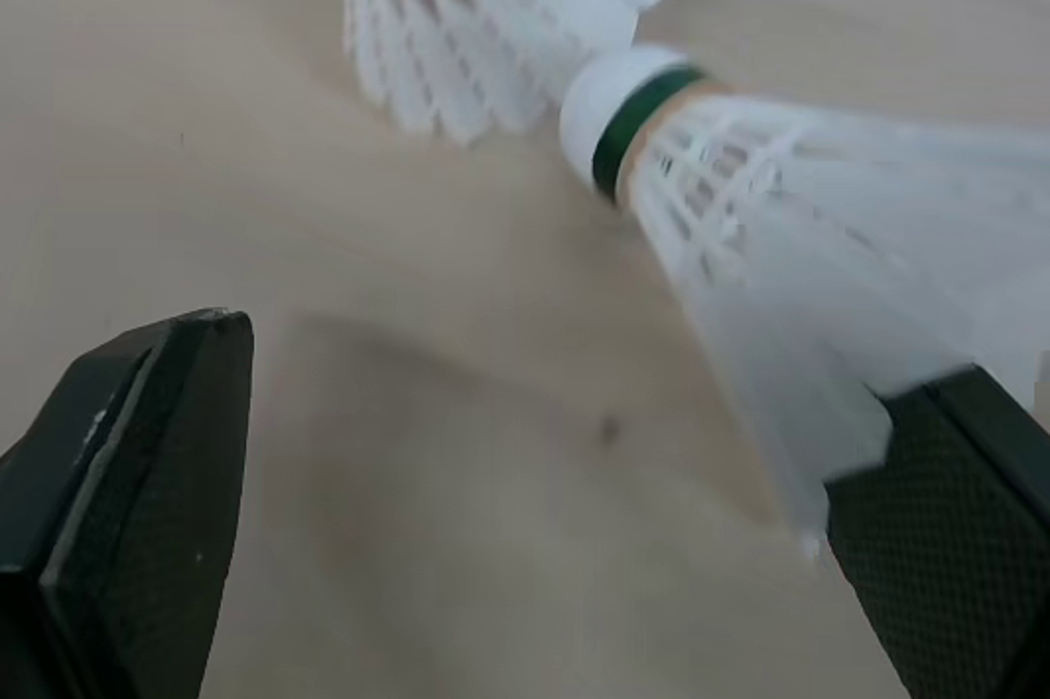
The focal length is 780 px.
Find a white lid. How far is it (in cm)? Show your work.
Pixel: (613, 77)
Edge pixels: (566, 155), (649, 46)
Size in the image = √((649 - 566)² + (155 - 46)²) = 137 px
True size ≈ 2.1 cm
Depth = focal length · true size / size in the image = 780 · 2.1 / 137 = 12.0 cm
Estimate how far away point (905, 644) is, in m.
0.070
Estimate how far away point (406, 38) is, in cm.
13.7
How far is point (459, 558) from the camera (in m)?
0.094
